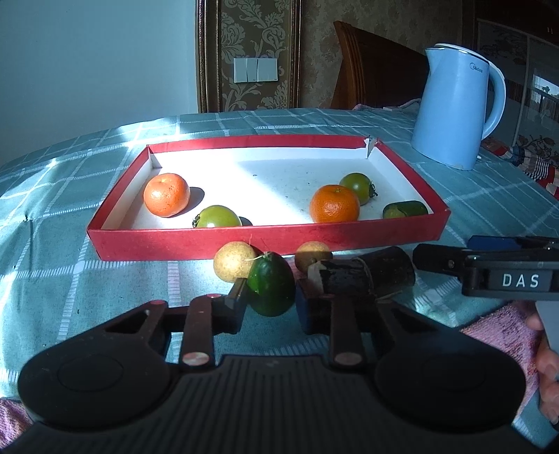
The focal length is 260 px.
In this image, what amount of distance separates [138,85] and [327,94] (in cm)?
81.4

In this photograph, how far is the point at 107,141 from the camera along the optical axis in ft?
1.481

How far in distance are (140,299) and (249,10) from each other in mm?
914

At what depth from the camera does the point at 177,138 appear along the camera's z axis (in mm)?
437

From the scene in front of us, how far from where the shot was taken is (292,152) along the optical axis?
1.123 ft

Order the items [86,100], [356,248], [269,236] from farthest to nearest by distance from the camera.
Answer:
[86,100] → [356,248] → [269,236]

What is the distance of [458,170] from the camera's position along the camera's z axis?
1.259 ft

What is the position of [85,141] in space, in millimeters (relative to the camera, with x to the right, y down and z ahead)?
(-427, -183, 463)

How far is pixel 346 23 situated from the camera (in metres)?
0.896

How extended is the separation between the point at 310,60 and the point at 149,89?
0.668 meters

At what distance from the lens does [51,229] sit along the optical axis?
0.214 metres

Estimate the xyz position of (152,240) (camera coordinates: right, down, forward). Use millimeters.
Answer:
(-86, 14, 173)

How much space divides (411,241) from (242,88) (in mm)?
801

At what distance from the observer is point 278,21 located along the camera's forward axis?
73.9 cm

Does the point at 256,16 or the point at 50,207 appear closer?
the point at 50,207

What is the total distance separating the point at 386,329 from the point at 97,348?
87mm

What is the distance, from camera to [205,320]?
0.081 metres

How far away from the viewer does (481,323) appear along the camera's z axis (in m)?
0.132

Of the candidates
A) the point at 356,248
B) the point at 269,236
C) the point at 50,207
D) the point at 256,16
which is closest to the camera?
the point at 269,236

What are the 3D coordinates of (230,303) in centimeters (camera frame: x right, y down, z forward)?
(-1.7, 3.3, 10.2)

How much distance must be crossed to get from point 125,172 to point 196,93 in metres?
0.617

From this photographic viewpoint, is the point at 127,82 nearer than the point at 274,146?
No

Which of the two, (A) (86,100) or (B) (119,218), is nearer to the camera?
(B) (119,218)
